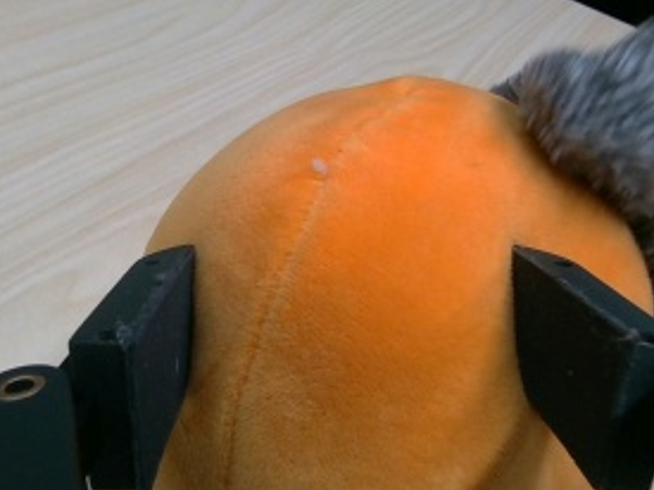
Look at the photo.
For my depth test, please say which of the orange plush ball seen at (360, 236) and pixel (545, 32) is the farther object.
pixel (545, 32)

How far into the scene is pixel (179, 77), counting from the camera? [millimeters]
270

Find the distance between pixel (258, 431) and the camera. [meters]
0.07

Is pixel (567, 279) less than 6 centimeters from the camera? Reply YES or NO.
NO

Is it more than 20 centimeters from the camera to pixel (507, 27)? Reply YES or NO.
YES

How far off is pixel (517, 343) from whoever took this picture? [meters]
0.09

